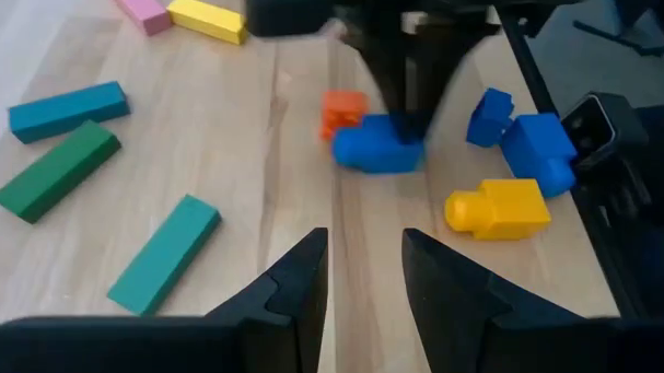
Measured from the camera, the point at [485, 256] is 23.6 centimetres away.
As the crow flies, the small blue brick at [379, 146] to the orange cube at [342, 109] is 3.6 centimetres.
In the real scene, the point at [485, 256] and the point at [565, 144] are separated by 10.1 centimetres, point to point.
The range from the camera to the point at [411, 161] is 25.2 centimetres.
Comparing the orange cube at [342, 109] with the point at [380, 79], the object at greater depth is the orange cube at [342, 109].
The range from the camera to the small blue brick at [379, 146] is 24.0 centimetres.
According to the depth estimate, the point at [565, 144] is 25.2 centimetres from the camera.
